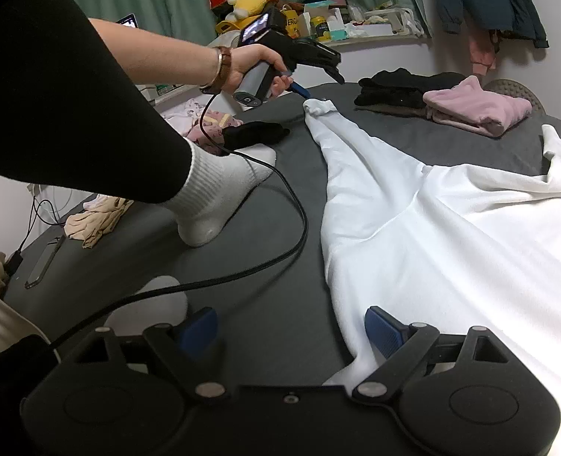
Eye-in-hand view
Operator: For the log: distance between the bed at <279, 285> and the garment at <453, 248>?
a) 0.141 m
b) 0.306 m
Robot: a
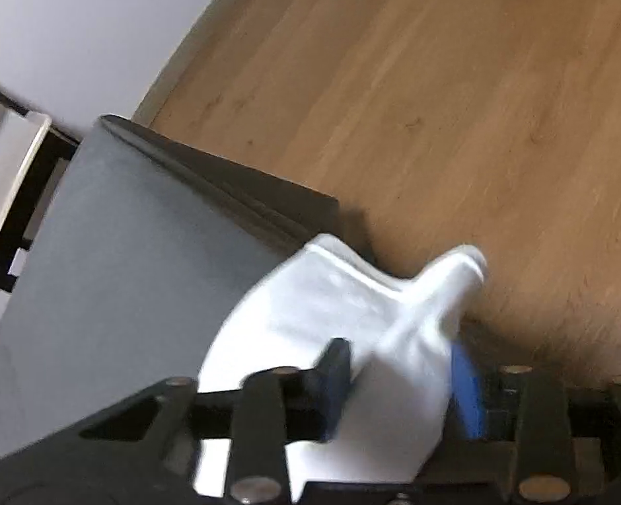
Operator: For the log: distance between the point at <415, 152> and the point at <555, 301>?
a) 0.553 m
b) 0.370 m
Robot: b
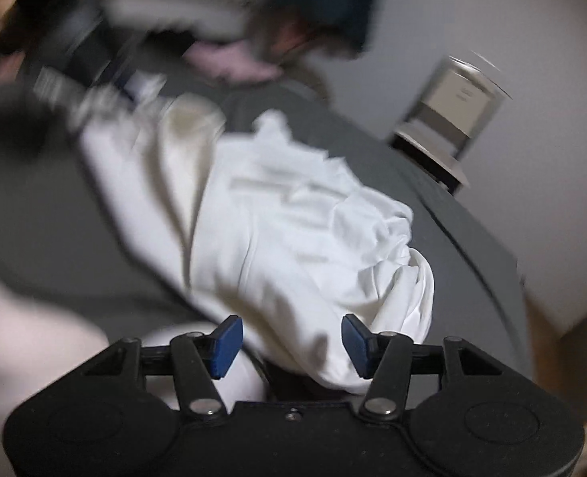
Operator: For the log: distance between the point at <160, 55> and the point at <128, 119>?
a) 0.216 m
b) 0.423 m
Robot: b
